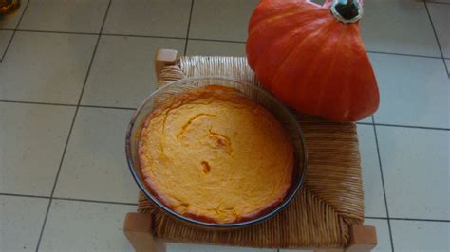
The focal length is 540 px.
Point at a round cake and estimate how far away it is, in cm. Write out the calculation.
Pixel: (215, 155)
Edge pixels: (140, 133), (290, 178)
Size in the image = sqrt((290 - 140)^2 + (178 - 133)^2) = 157 px
True size: about 23.0 cm
Depth = focal length * true size / size in the image = 540 * 23.0 / 157 = 79.1 cm
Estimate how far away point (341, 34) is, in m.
0.772
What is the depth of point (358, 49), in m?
0.772
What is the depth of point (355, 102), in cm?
80.8
